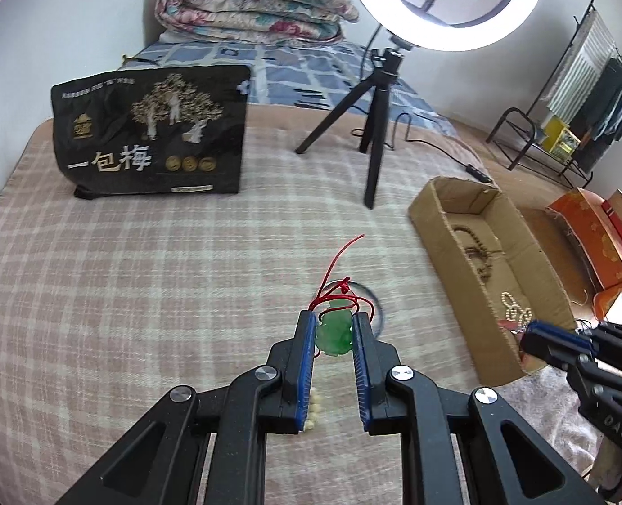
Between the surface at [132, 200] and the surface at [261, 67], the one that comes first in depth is the surface at [132, 200].
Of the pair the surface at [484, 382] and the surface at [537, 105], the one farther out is the surface at [537, 105].
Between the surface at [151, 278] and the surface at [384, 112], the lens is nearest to the surface at [151, 278].
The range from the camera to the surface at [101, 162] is 23 cm.
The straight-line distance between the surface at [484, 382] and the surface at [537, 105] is 227 cm.
